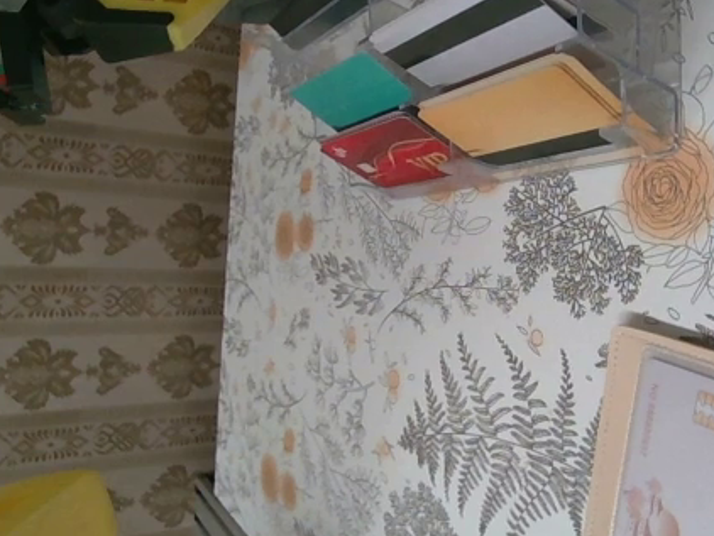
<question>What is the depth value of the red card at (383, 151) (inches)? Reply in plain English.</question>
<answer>About 12.8 inches from the camera.</answer>
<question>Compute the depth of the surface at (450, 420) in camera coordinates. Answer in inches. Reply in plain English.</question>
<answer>I'd estimate 13.6 inches.</answer>
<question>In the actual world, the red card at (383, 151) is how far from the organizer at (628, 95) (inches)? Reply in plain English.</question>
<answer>It's about 5.4 inches.</answer>
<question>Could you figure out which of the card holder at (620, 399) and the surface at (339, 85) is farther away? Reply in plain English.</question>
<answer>The surface at (339, 85), it's more distant.</answer>
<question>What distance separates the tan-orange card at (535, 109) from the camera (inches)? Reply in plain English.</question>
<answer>It's about 9.4 inches away.</answer>
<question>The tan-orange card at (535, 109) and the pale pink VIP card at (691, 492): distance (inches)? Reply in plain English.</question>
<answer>Somewhere around 5.7 inches.</answer>
